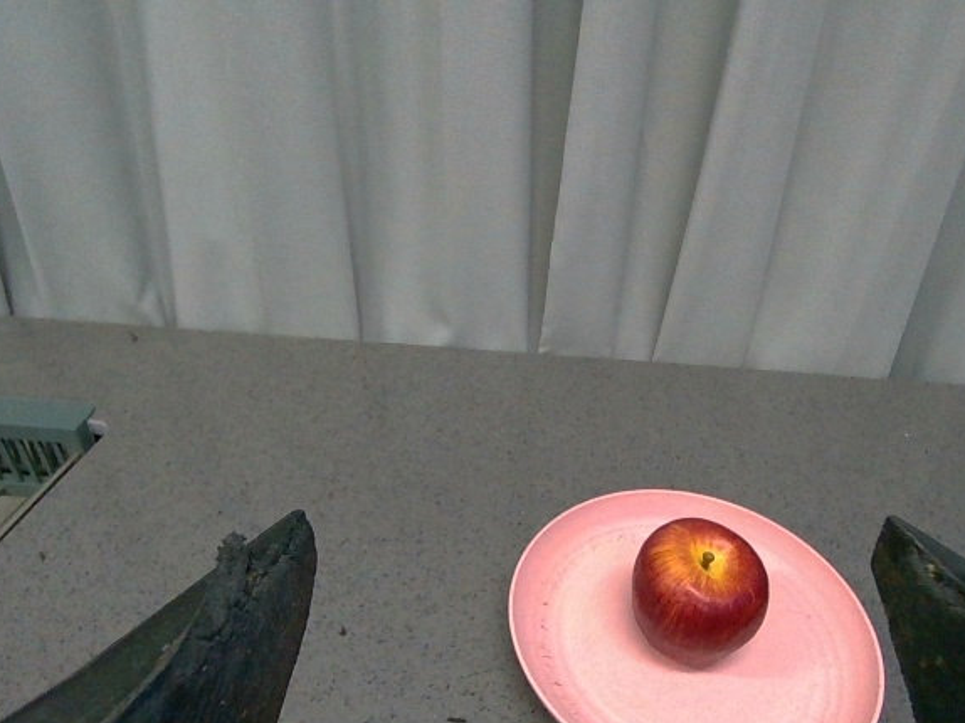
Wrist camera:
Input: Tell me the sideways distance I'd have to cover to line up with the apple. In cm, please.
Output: right: 8.8 cm
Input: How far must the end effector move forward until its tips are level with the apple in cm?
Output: ~19.5 cm
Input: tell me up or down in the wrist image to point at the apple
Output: down
